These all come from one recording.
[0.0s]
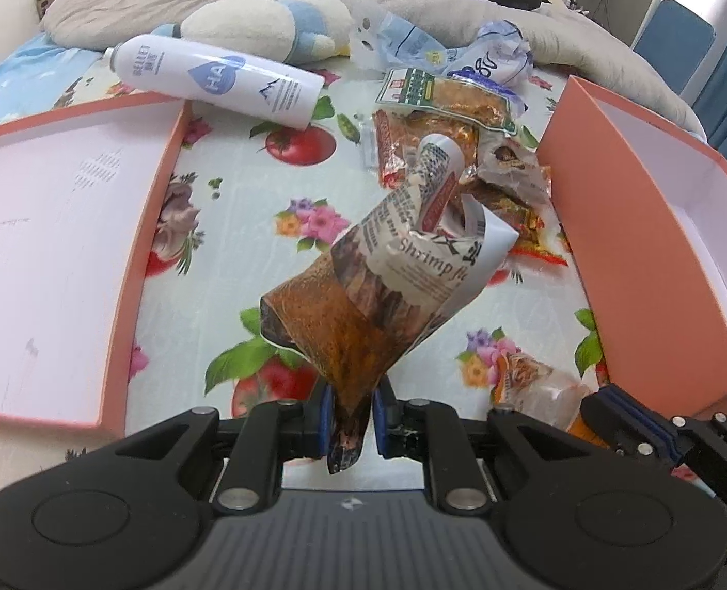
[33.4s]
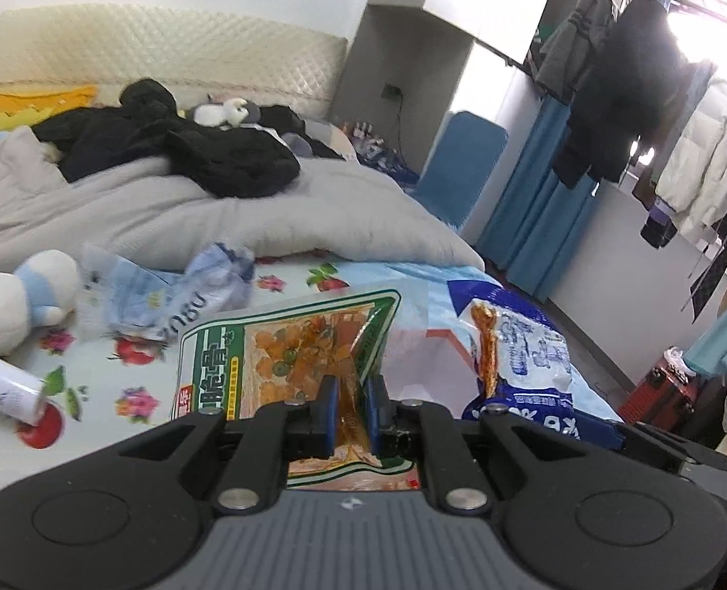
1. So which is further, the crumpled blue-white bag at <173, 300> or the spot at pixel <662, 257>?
The spot at pixel <662, 257>
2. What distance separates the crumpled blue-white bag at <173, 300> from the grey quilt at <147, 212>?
9.0 inches
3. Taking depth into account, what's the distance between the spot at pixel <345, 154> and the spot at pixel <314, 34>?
28.6 inches
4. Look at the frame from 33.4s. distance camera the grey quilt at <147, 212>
24.2 inches
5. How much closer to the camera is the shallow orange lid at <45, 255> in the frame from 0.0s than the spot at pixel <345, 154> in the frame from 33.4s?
52.4 inches
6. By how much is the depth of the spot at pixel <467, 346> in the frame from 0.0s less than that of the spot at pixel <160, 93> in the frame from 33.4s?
26.0 inches
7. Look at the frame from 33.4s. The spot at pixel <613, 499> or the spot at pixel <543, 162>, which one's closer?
The spot at pixel <613, 499>
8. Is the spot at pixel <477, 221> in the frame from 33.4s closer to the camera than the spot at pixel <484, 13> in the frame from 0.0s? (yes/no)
No
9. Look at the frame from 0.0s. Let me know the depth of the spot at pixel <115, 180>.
11.5 inches
